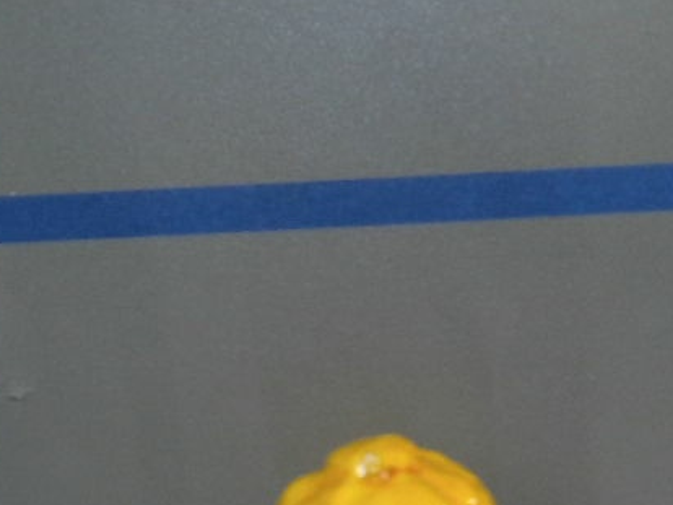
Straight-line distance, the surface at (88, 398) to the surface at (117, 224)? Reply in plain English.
Going straight from the surface at (88, 398) to the surface at (117, 224) covers 3.8 centimeters.
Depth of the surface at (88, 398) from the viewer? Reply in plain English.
From where the picture was taken, the surface at (88, 398) is about 15.8 centimeters away.
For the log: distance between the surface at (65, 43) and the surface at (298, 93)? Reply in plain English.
Between the surface at (65, 43) and the surface at (298, 93), the distance is 5.1 centimeters.
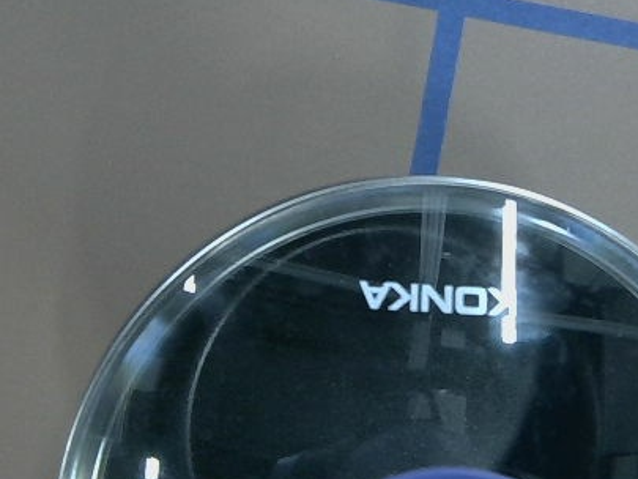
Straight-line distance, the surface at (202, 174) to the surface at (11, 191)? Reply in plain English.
Going straight from the surface at (202, 174) to the surface at (11, 191) covers 6.8 centimeters.
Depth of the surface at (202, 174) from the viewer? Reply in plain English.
From where the picture was taken, the surface at (202, 174) is about 27.1 centimeters away.
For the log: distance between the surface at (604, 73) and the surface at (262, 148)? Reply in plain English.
Between the surface at (604, 73) and the surface at (262, 148), the distance is 13.1 centimeters.
